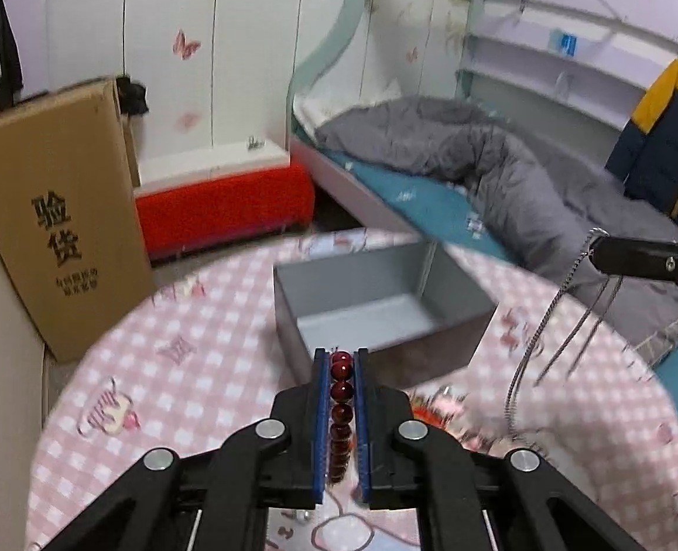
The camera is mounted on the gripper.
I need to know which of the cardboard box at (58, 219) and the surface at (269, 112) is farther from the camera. surface at (269, 112)
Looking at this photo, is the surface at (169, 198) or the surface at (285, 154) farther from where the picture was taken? surface at (285, 154)
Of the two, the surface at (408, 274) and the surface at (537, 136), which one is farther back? surface at (537, 136)
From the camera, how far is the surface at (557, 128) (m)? 1.56
